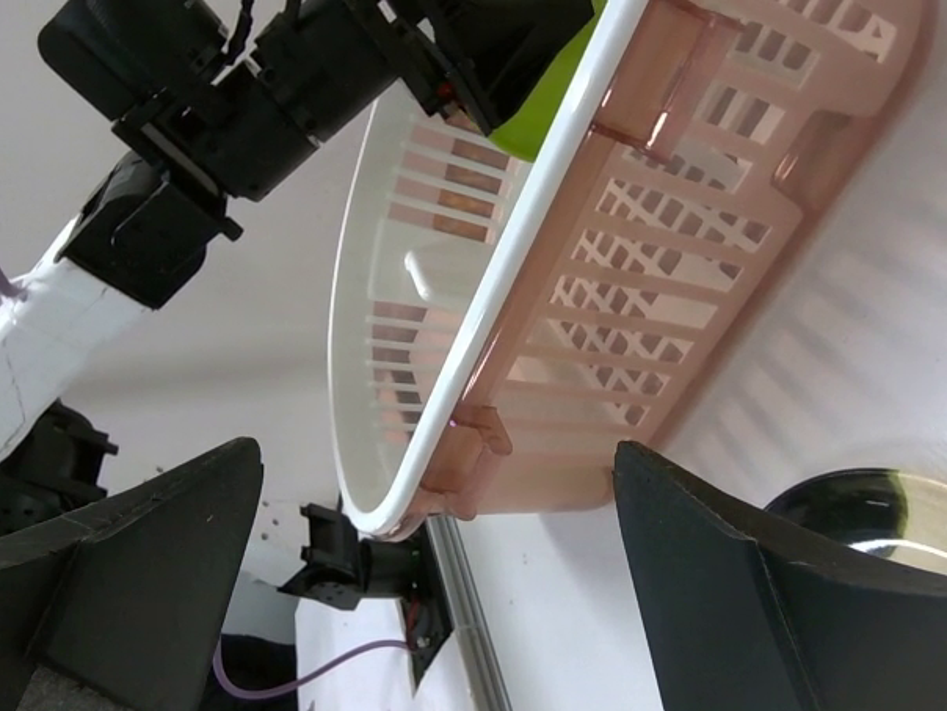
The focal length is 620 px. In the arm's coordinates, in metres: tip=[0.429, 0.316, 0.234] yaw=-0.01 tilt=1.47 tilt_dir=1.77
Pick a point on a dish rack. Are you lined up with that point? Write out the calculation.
Dish rack: pixel (618, 283)
Where the gripper would land if it went straight down: (939, 537)
Gap right in the picture ≈ -0.038 m
Gap up in the picture ≈ 0.106 m
Picture right, in the arm's axes = (cos(yaw), sin(yaw)) = (cos(-0.01), sin(-0.01)) = (1.000, -0.010)
Picture up, in the arm's axes = (-sin(yaw), cos(yaw)) = (0.010, 1.000)
Move = gap right × picture right + gap up × picture up = -0.038 × (1.000, -0.010) + 0.106 × (0.010, 1.000) = (-0.037, 0.106) m
New position = tip + move = (0.429, 0.316) + (-0.037, 0.106) = (0.392, 0.422) m
Length of the move = √((-0.037)² + 0.106²) = 0.112 m
Lined up (within 0.02 m)? 0.112 ≥ 0.02, so no
